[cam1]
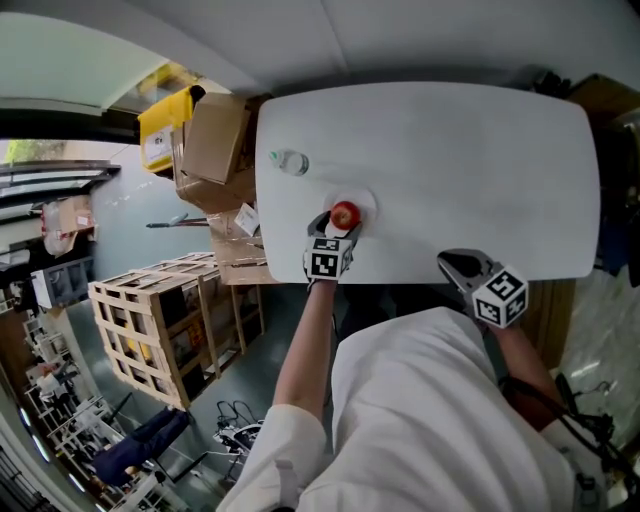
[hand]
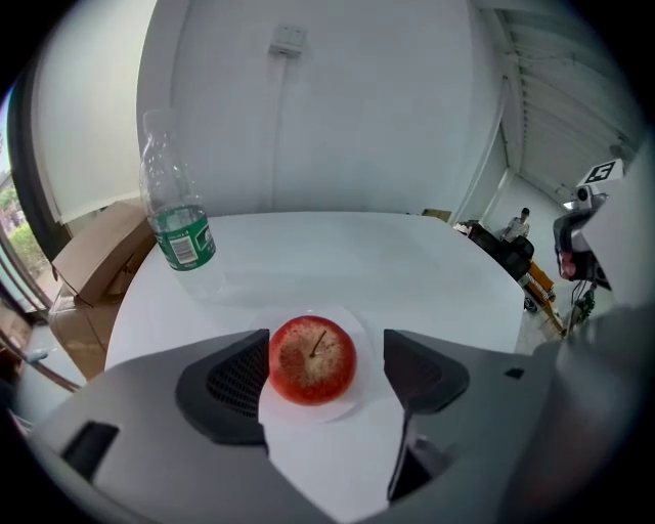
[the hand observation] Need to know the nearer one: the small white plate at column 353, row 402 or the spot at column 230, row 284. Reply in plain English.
the small white plate at column 353, row 402

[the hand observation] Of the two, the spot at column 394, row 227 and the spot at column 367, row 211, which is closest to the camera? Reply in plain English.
The spot at column 394, row 227.

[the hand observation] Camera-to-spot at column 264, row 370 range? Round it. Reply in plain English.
Estimated at 7 centimeters.

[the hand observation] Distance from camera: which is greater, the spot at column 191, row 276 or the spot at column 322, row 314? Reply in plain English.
The spot at column 322, row 314.

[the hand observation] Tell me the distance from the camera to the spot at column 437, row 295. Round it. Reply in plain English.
Approximately 27 centimeters.

